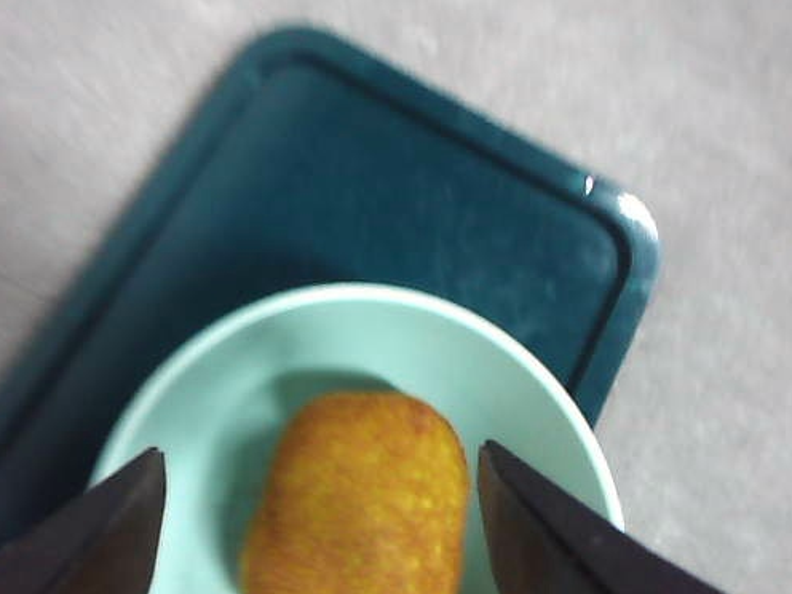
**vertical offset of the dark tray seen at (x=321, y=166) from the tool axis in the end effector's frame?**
0.024 m up

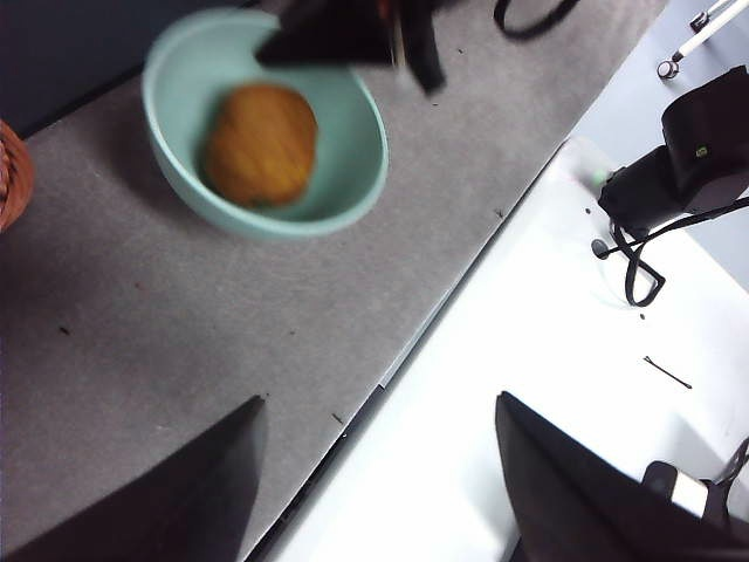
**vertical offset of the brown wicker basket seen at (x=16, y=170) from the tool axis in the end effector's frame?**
0.034 m up

